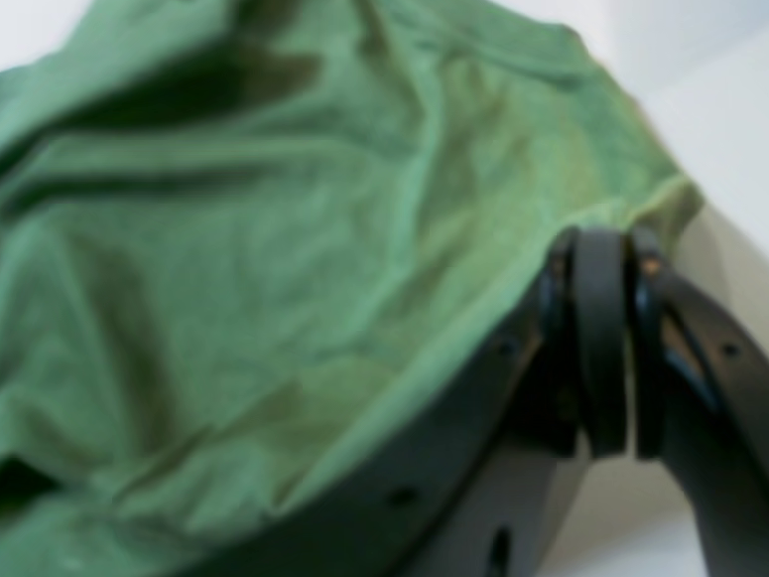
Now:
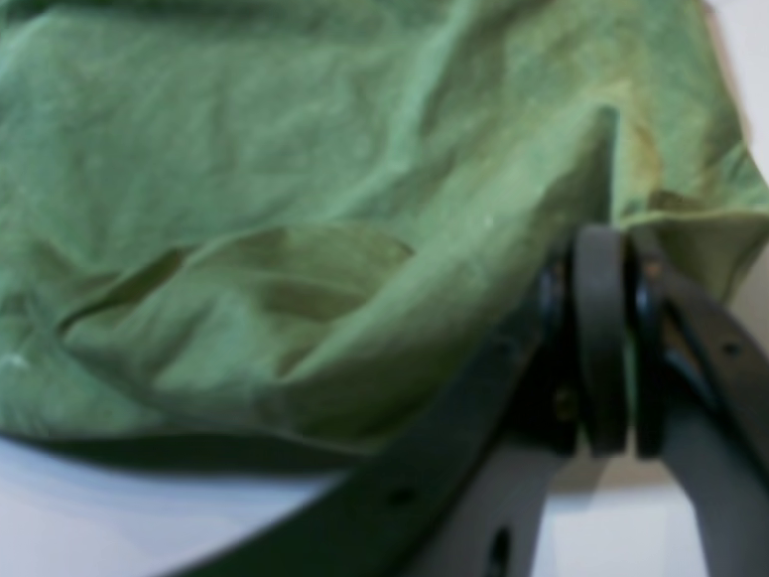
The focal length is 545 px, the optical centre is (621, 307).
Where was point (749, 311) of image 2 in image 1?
hidden
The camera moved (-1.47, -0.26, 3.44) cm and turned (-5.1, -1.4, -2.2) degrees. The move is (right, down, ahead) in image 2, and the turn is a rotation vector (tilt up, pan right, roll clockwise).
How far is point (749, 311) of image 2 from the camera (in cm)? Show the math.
Match in image 1: hidden, so can't triangulate
Depth ≈ 19.1 cm
